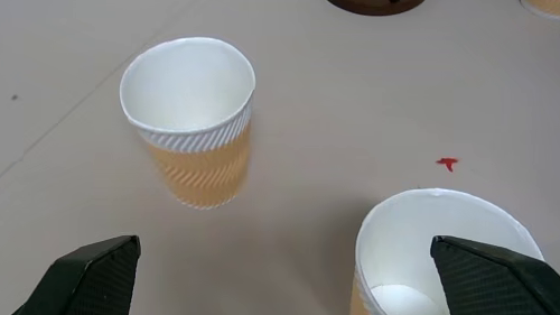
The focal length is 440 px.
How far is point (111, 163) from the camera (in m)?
0.32
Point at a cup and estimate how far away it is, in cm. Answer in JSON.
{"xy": [187, 89], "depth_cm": 26.5}
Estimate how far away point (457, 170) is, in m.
0.29
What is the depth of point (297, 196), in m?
0.29
